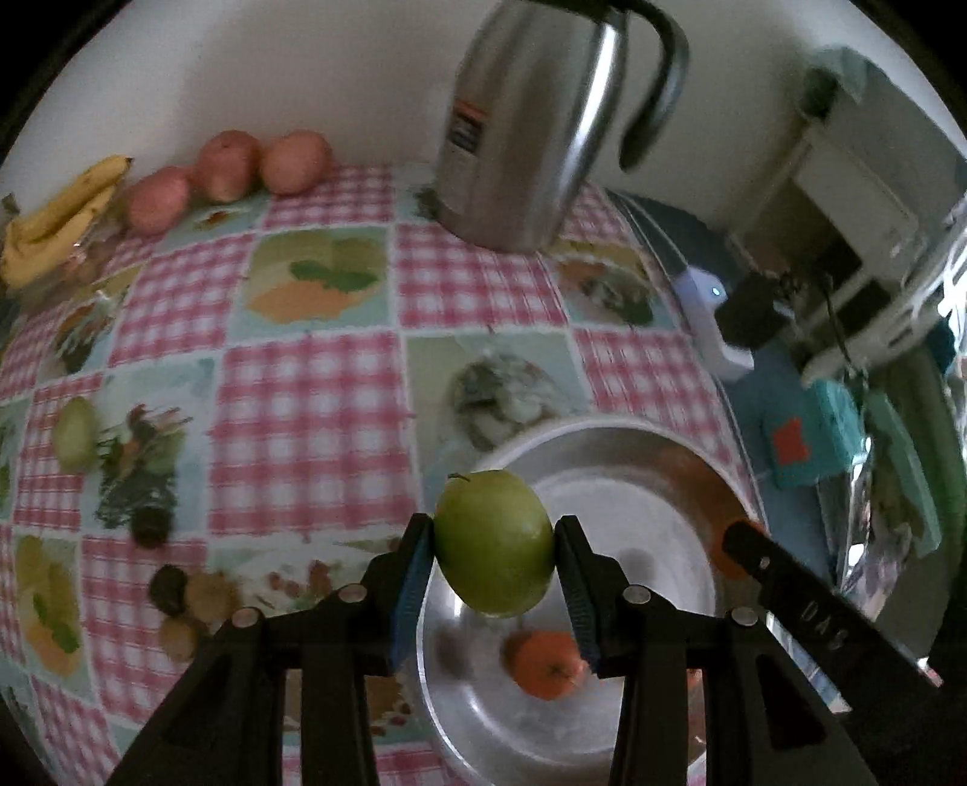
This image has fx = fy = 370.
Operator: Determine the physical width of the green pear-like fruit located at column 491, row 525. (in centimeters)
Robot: 3.7cm
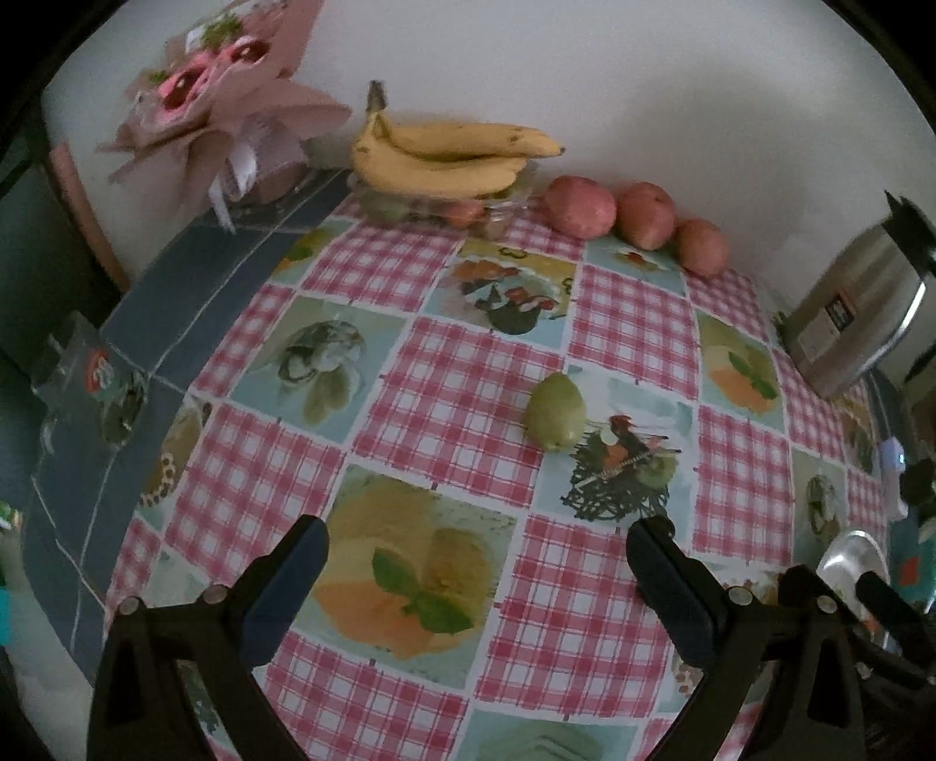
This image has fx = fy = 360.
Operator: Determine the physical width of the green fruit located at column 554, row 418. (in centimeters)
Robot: 4.2cm
